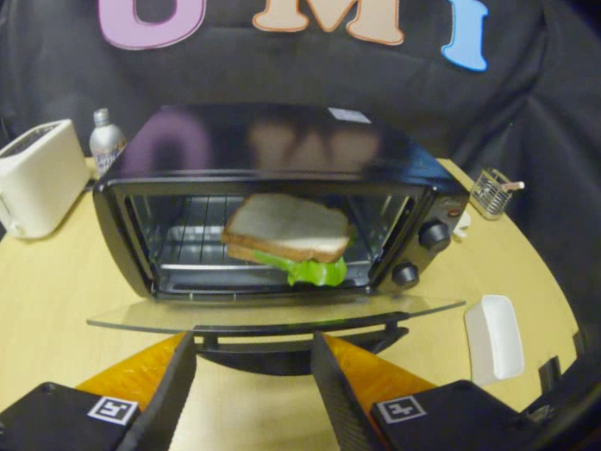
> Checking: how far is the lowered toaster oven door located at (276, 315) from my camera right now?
about 0.326 m
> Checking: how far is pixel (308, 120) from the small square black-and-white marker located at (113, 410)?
about 0.346 m
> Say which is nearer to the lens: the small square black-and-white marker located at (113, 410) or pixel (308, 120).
the small square black-and-white marker located at (113, 410)
